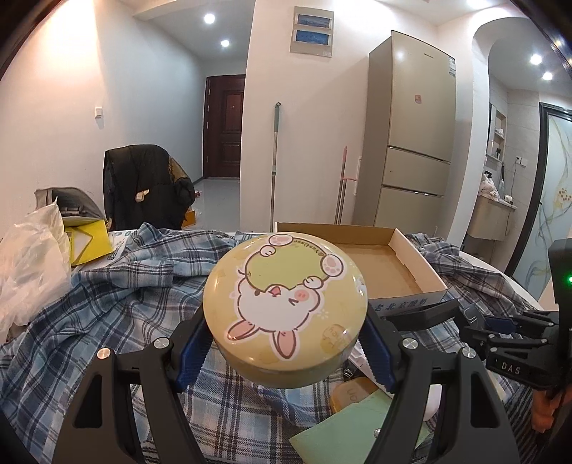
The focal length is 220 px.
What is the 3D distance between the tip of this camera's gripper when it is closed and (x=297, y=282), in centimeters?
4.8

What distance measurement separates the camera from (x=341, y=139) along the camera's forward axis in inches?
60.07

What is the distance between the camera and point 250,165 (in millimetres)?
1615

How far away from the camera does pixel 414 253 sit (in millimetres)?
333

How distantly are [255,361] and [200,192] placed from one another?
3.57 m

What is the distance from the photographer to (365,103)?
1.39 meters

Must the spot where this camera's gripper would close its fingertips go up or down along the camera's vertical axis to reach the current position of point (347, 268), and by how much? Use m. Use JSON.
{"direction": "up", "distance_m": 0.023}

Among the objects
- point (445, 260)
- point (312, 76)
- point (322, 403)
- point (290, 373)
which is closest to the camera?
point (290, 373)

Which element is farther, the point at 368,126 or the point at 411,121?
the point at 368,126

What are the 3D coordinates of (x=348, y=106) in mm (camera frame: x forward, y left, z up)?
(1408, -477, 1035)

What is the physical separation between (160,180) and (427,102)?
1.75 m

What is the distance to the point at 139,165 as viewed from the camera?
109.6 centimetres

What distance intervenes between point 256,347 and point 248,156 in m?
1.69

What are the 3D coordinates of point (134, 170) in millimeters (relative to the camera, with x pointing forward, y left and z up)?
(1085, 945, 442)

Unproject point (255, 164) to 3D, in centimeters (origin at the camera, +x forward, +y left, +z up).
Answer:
(161.5, 23.4, 58.9)

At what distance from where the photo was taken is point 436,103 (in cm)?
93.5

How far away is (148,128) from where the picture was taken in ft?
6.36

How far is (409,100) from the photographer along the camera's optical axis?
0.96 meters

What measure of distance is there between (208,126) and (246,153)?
9.504 ft

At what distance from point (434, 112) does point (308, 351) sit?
1.54 meters

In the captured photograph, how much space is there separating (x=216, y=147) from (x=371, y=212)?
3563 mm

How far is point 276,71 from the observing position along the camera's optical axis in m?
1.29

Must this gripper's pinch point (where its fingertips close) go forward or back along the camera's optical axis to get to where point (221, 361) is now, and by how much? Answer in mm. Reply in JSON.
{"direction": "forward", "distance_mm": 55}

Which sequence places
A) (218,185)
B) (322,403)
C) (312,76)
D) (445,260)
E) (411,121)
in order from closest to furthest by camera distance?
(322,403)
(445,260)
(411,121)
(312,76)
(218,185)

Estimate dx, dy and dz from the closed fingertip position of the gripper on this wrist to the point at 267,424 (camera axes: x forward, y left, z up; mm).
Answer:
(3, 15, -116)

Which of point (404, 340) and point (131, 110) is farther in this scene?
point (131, 110)

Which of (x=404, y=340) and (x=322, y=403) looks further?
(x=322, y=403)
